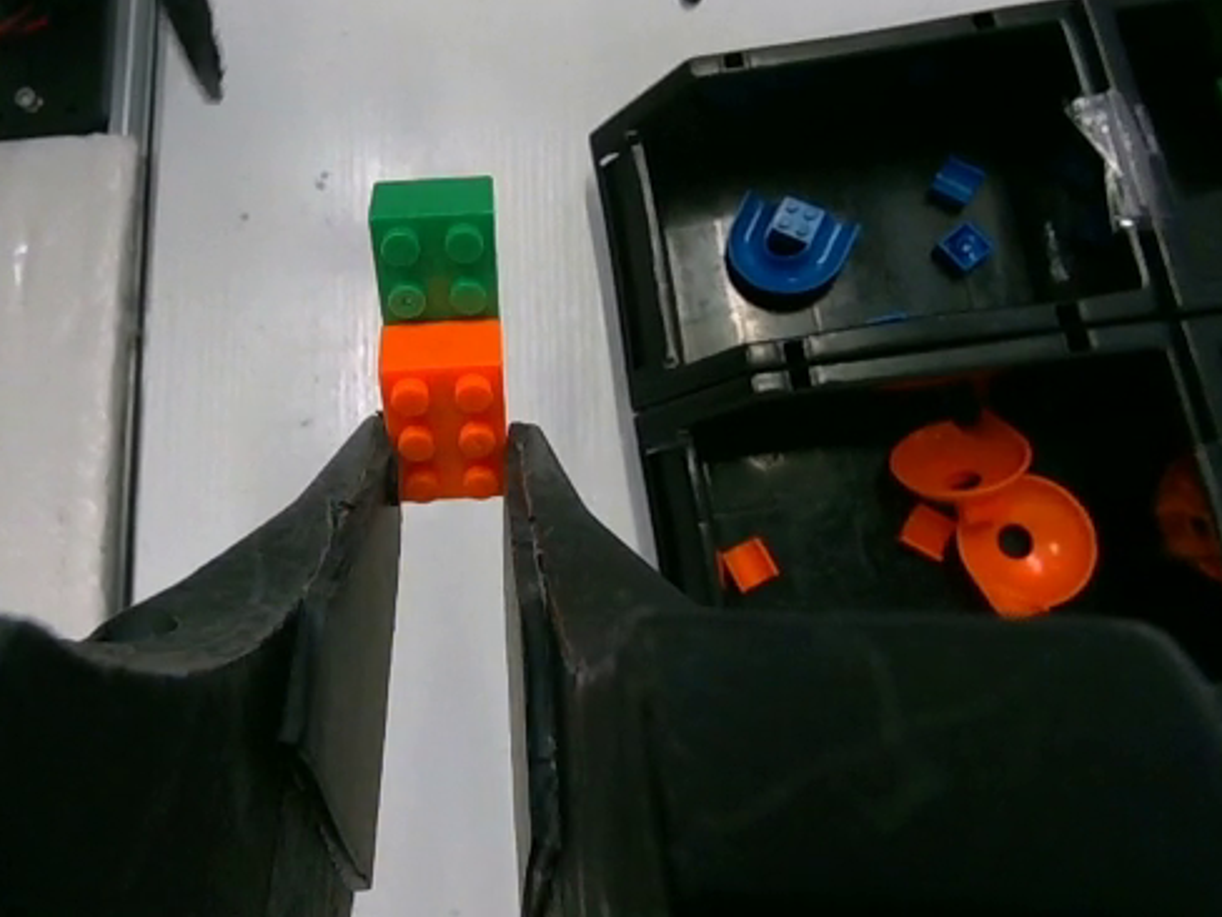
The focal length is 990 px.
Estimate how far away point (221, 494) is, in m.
0.429
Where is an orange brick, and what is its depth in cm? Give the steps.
Location: (436, 364)
Edges: (385, 413), (505, 407)
Size in pixels = √((505 - 385)² + (413 - 407)²) = 120 px
Real size ≈ 1.6 cm
Depth = focal length · real size / size in pixels = 990 · 1.6 / 120 = 13.2 cm
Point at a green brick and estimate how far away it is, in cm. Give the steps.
Location: (431, 226)
Edges: (429, 181), (436, 319)
Size in pixels = √((436 - 429)² + (319 - 181)²) = 138 px
Real size ≈ 1.8 cm
Depth = focal length · real size / size in pixels = 990 · 1.8 / 138 = 12.9 cm
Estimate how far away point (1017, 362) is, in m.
0.317
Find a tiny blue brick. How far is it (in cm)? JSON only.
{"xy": [965, 249], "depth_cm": 39.9}
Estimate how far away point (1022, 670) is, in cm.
3.4
